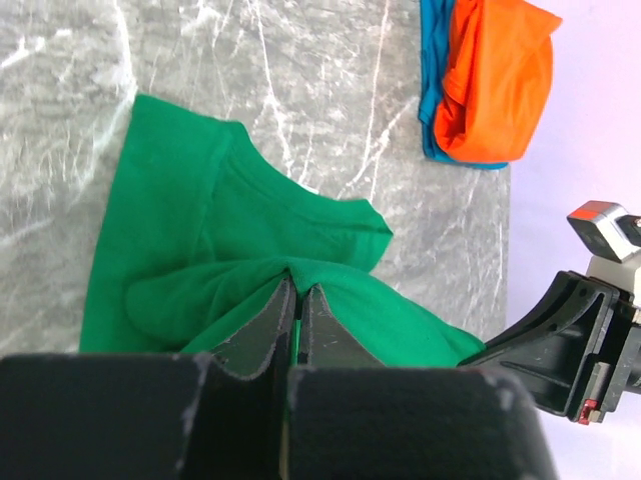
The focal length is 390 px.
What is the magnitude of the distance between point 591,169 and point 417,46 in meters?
0.376

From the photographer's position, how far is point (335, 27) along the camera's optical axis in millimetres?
362

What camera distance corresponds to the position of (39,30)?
0.210 metres

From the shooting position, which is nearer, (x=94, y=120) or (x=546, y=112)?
(x=94, y=120)

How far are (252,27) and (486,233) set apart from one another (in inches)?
19.09

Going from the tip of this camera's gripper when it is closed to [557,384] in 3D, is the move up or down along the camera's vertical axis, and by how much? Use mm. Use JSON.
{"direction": "down", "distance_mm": 88}

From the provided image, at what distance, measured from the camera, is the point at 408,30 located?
441mm

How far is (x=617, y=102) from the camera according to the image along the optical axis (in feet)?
1.924

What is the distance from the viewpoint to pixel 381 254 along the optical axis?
404 mm

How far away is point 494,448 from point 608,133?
2.420 feet

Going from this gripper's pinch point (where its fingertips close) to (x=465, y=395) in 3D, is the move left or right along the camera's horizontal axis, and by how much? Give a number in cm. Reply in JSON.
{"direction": "right", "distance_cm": 1.8}

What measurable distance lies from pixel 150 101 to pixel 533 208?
655 mm

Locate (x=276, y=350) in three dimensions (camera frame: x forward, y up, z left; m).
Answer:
(0.082, -0.023, 0.009)

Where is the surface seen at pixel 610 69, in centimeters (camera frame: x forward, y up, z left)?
(58.8, 26.3, -44.2)

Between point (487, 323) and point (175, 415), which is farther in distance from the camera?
point (487, 323)

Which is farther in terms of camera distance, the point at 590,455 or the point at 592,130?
the point at 590,455

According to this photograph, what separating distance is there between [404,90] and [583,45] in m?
0.384

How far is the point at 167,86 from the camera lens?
26.0cm

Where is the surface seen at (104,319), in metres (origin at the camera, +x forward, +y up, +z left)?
(0.242, -0.048, 0.133)

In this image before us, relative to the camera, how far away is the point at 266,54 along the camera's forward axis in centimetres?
31.2

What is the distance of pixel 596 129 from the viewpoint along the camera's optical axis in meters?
0.608

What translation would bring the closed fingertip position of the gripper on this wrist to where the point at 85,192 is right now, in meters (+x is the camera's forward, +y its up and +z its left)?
(0.083, 0.048, 0.133)

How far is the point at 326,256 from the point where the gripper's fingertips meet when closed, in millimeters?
209

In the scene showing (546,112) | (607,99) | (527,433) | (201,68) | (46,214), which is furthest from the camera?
(546,112)

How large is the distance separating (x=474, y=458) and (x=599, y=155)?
0.737 m

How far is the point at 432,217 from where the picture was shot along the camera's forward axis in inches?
20.05

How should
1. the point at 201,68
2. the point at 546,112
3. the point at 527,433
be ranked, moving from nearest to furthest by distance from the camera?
the point at 527,433
the point at 201,68
the point at 546,112
